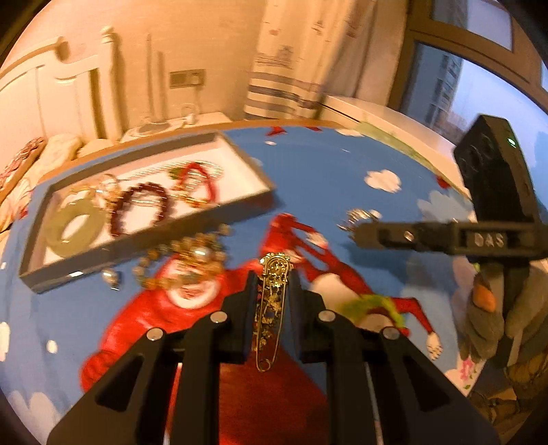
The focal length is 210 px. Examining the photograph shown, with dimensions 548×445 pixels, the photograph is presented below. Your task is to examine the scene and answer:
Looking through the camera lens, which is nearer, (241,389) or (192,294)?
(241,389)

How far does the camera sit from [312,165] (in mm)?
312

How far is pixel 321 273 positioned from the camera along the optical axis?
7.00 inches

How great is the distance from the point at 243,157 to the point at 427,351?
0.29 m

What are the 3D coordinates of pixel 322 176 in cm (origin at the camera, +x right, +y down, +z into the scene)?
(7.1, -7.1, 29.4)

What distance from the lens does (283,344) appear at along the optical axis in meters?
0.13

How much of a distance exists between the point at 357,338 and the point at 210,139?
0.32 m

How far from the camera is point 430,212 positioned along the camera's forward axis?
27.5 cm

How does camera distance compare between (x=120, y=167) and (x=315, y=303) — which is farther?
(x=120, y=167)

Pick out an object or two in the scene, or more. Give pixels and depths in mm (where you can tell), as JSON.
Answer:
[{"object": "dark red bead bracelet", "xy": [140, 208]}, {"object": "shallow grey tray", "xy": [144, 236], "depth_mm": 151}, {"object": "gold safety-pin brooch", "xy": [270, 308], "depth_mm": 115}, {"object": "pale green bangle", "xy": [73, 227]}, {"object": "striped curtain", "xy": [281, 89], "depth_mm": 703}]

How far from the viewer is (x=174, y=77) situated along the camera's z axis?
73.9 cm

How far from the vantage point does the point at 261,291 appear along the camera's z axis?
0.389 ft

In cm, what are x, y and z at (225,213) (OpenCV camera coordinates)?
(-4.4, -1.0, 18.9)

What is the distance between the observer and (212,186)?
0.23 meters

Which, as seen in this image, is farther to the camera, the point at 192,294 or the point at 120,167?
the point at 120,167

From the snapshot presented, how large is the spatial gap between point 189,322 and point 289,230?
128 millimetres

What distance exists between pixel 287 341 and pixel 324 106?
68.8 centimetres

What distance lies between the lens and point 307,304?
8.7 centimetres
